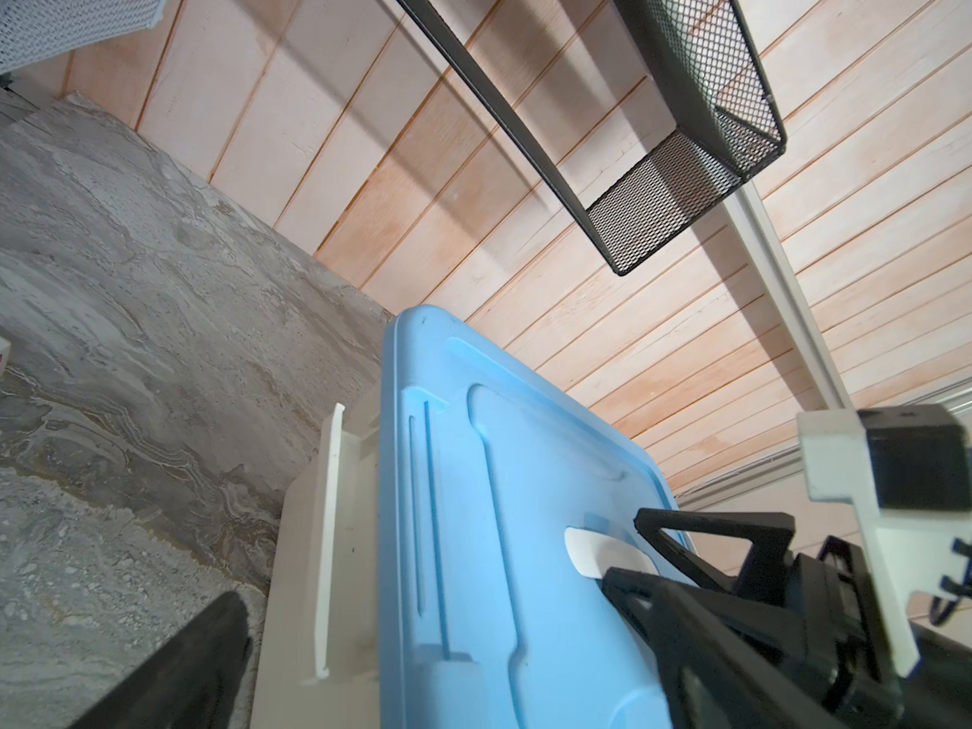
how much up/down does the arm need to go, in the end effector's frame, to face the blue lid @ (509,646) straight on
down by 5.8 centimetres
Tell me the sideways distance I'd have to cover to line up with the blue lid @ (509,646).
right by 2.4 centimetres
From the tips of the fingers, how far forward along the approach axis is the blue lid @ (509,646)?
approximately 2.8 centimetres
